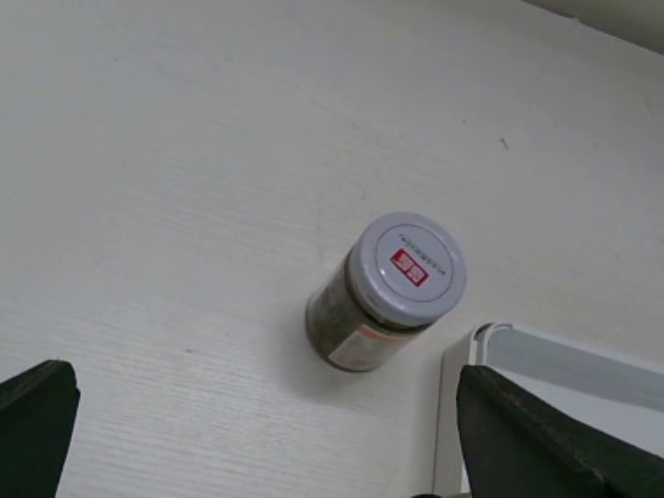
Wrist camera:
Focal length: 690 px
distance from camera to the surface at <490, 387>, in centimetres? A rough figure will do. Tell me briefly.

I'd say 13 cm.

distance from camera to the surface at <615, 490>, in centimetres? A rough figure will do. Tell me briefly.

I'd say 8 cm.

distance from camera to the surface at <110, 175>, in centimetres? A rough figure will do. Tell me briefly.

I'd say 43 cm.

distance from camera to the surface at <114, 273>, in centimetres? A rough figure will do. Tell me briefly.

I'd say 40 cm.

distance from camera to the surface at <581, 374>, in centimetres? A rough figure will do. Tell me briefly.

I'd say 46 cm.

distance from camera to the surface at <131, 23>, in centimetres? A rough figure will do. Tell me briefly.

I'd say 49 cm.

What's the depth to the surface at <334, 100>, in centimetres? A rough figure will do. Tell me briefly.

52 cm.

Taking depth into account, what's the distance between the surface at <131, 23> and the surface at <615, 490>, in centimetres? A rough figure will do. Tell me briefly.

About 49 cm, straight-line.

